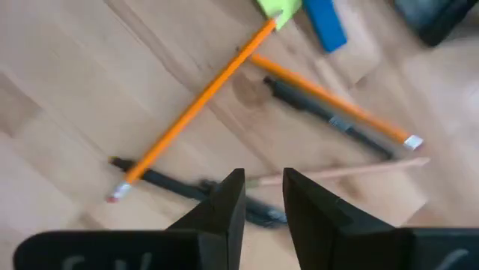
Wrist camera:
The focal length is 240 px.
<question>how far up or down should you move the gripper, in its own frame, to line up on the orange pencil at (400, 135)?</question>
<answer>Down 0.022 m.</answer>
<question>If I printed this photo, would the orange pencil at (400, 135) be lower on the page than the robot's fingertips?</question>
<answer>No.</answer>
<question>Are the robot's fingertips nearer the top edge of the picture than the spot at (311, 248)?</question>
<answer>Yes.</answer>
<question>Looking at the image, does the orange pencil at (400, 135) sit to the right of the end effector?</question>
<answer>Yes.</answer>
